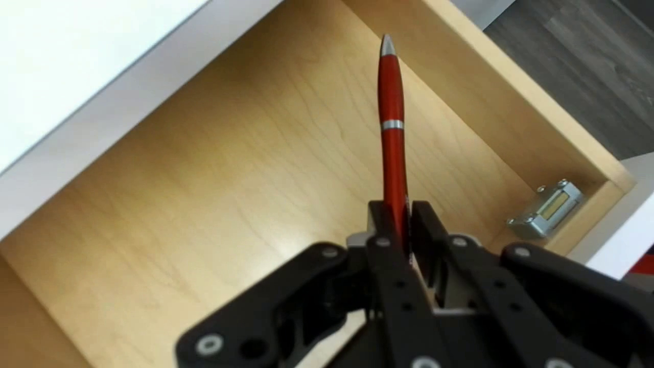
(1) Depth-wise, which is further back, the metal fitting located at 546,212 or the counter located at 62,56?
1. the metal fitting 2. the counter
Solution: 1
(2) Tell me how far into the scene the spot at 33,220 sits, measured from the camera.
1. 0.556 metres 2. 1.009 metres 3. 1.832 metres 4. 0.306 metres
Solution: 4
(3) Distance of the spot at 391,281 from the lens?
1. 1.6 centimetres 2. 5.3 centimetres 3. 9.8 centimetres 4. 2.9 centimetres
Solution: 3
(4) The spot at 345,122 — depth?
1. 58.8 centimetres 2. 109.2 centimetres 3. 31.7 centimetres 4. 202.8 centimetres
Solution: 3
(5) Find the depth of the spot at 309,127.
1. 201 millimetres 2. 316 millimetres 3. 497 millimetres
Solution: 2
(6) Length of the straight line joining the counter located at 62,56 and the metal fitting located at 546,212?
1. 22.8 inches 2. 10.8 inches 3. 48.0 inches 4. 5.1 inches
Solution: 2
